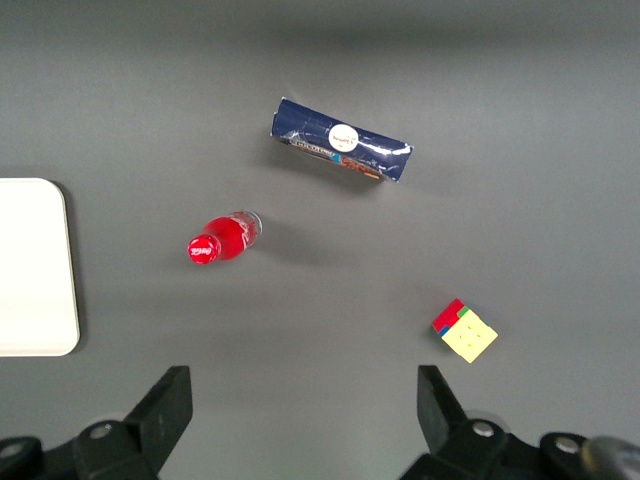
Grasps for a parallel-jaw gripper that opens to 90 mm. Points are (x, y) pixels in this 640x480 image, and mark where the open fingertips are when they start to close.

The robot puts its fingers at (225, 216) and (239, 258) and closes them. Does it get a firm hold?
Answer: No

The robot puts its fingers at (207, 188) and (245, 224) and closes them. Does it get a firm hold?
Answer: No

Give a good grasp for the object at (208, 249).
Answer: [[203, 221], [228, 262]]

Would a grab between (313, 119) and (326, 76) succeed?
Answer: No

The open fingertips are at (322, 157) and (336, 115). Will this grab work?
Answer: Yes

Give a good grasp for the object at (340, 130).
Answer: [[332, 163], [349, 117]]

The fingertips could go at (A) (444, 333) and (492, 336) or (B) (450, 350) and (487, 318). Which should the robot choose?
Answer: B

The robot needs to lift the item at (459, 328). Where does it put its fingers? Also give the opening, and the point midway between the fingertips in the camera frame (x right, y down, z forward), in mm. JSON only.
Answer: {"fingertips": [[438, 347], [481, 306]], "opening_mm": 86, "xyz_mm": [196, 126, 557]}

